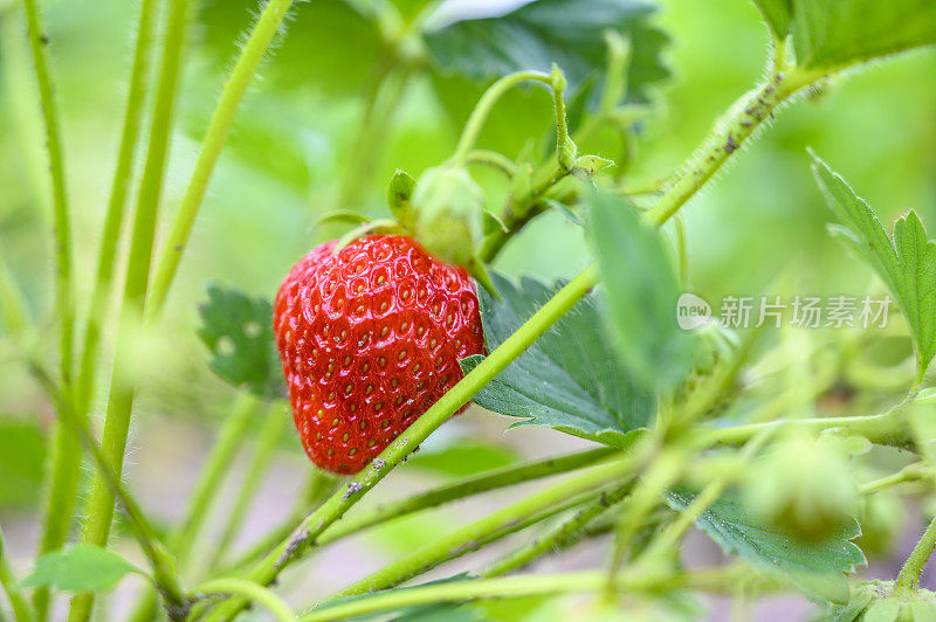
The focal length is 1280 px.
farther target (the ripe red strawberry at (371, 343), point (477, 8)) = point (477, 8)
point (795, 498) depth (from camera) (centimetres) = 13.8
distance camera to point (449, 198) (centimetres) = 18.2
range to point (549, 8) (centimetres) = 27.4
